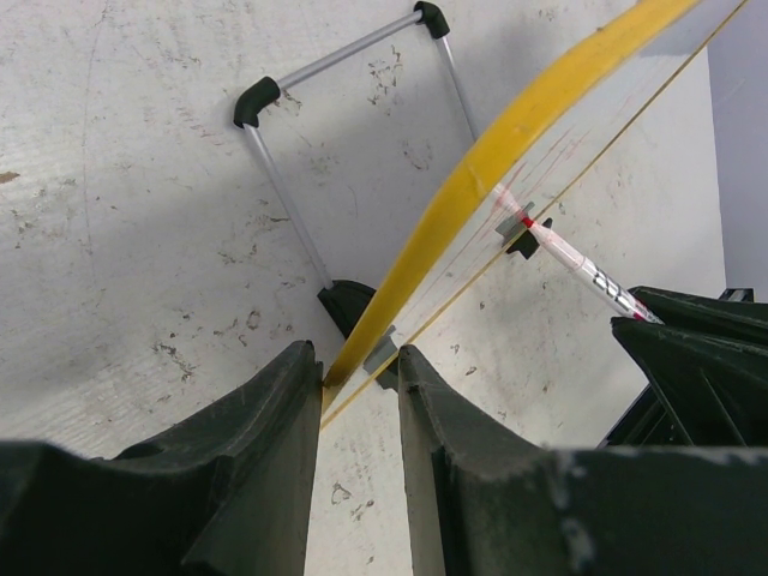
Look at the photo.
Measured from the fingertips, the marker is 14.9 cm away.
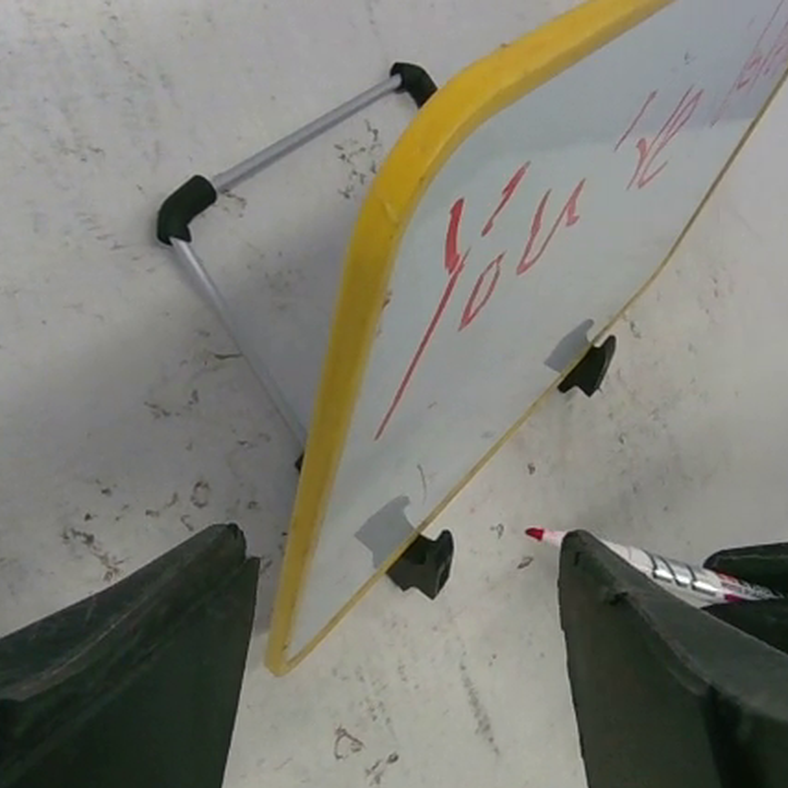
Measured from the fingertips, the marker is 15.5 cm away.
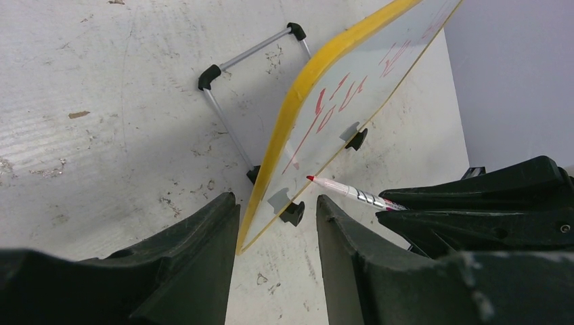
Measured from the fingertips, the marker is 9.2 cm away.
